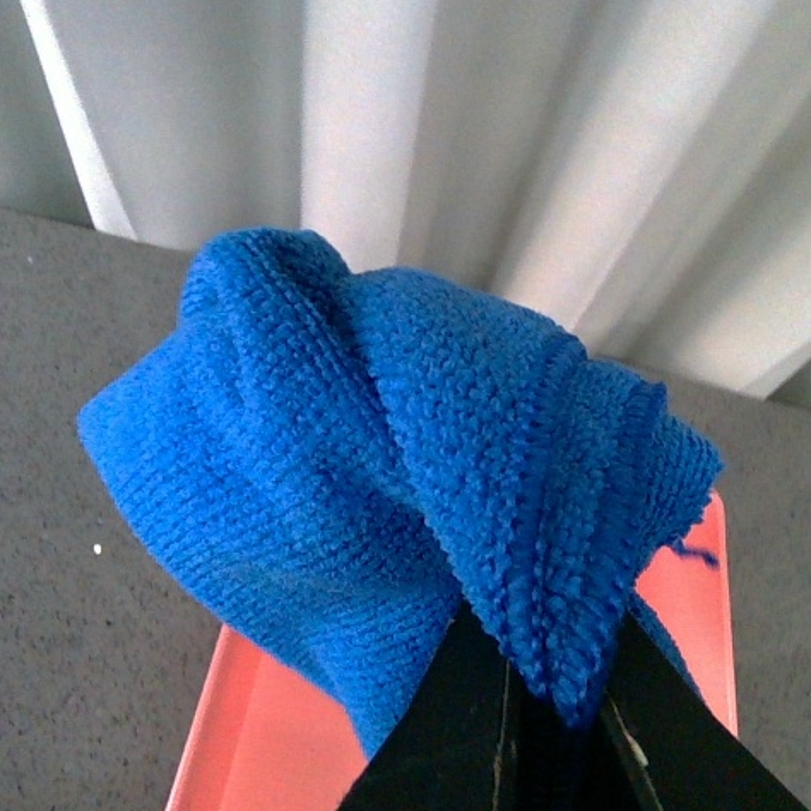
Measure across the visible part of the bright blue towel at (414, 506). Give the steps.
Physical size ≈ 7.1 cm
Edges: (295, 669), (551, 322)
Size in pixels = √((551 - 295)² + (669 - 322)²) = 431 px
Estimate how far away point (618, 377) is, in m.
0.099
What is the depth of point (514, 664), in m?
0.070
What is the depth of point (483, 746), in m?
0.061
